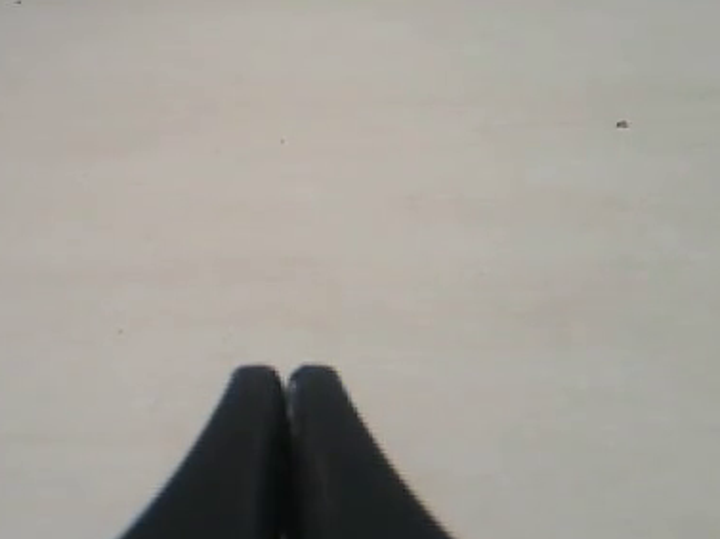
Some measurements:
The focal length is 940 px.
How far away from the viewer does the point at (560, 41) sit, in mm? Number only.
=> 572
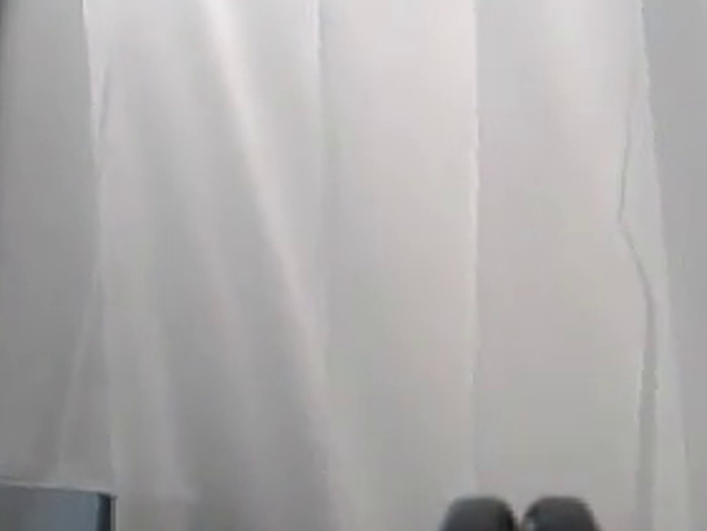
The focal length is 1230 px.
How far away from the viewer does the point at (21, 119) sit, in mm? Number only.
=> 925
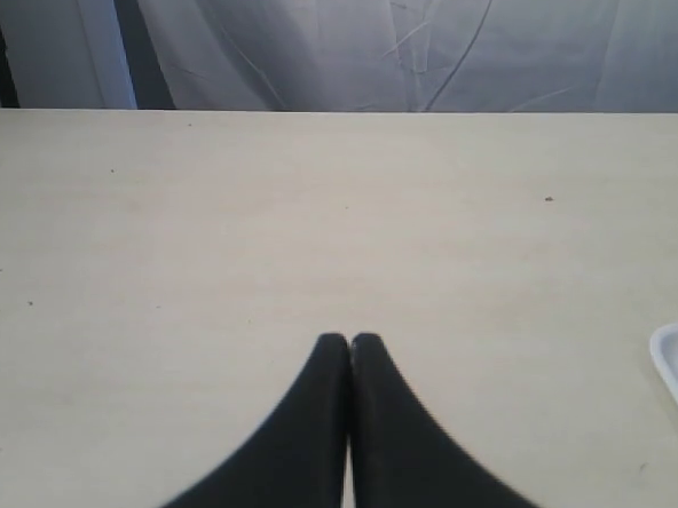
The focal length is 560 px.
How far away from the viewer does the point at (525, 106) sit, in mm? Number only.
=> 780
